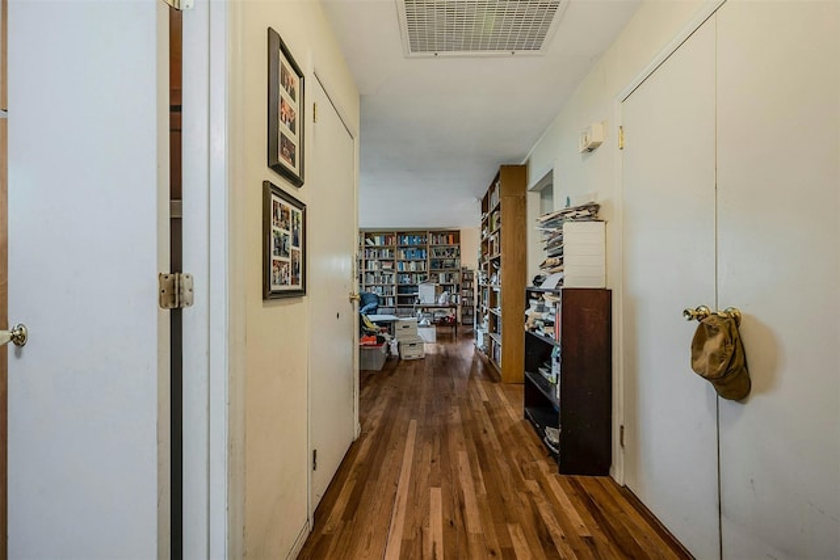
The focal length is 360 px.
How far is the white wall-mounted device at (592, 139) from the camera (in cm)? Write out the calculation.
Edges: (592, 124), (592, 151)
Actual span ≈ 15.7 cm
Apparent span = 151 − 124 = 27 px
Distance = focal length × actual span / apparent span = 360 × 15.7 / 27 = 209.3 cm
